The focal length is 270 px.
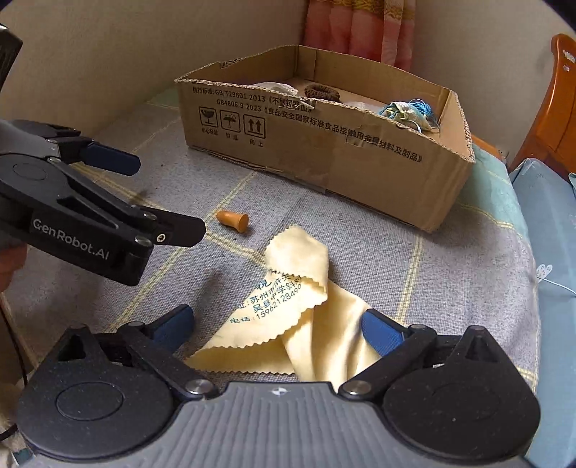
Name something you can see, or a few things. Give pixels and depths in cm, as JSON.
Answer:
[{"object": "cardboard box", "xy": [324, 151], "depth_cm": 18.4}, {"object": "orange earplug", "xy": [234, 220], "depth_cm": 18.3}, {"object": "cream cloth", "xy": [302, 316], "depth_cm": 13.4}]

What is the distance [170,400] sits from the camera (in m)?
0.049

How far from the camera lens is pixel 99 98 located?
0.889ft

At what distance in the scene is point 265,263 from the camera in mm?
175

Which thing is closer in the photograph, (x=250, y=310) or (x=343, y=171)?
(x=250, y=310)

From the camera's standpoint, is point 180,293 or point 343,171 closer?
point 180,293

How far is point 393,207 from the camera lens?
7.46 inches

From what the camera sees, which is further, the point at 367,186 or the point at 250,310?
the point at 367,186

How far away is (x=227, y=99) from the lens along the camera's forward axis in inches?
7.30

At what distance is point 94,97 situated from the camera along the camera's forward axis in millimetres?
263

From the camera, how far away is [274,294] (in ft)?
0.485

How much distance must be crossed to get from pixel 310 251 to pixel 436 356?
99 millimetres

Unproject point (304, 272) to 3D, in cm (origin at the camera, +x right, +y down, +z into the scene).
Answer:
(1.4, 1.4, 14.9)

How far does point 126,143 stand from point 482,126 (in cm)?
128.0

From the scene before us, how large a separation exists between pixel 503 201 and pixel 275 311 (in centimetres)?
29.7

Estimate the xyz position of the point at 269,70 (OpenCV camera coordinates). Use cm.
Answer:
(-1.4, -24.0, 30.6)

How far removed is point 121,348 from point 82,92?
14.27 inches

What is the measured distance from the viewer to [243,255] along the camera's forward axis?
17.6cm
